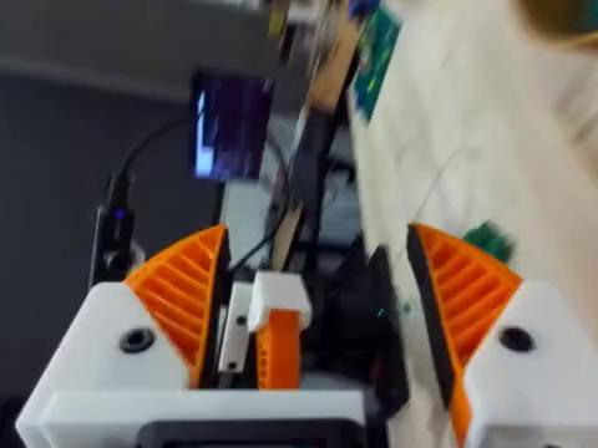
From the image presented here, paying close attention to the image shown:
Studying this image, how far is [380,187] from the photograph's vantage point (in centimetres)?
64.8

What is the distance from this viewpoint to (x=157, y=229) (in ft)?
7.72

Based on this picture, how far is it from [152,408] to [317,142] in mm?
1001

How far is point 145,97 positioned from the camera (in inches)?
106.24

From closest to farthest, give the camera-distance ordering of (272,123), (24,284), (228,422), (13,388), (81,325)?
(228,422), (81,325), (13,388), (24,284), (272,123)

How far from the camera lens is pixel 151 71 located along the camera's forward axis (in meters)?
2.67

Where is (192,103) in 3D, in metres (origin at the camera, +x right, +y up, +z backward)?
(-0.489, 0.555, -2.106)

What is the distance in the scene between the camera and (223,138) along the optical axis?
81.73 inches

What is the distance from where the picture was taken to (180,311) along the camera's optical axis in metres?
0.16

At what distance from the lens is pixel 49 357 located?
6.507 feet

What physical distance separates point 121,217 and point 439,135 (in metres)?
0.33

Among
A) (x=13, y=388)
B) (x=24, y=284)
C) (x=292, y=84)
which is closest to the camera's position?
(x=13, y=388)

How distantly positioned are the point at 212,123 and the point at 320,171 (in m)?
1.22

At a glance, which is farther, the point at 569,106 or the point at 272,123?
the point at 272,123

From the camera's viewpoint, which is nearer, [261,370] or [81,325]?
[81,325]

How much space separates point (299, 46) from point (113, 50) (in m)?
1.04

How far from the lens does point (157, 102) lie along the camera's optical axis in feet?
8.86

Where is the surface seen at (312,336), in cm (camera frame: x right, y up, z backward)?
(1.4, -11.8, -47.7)

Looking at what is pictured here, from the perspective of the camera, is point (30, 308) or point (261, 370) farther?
point (30, 308)

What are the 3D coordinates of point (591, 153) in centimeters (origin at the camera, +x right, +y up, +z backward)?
(17.8, 4.3, -27.0)

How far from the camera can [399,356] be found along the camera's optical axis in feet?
1.61

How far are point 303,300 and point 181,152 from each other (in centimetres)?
242.8

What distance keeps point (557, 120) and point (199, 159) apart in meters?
1.92
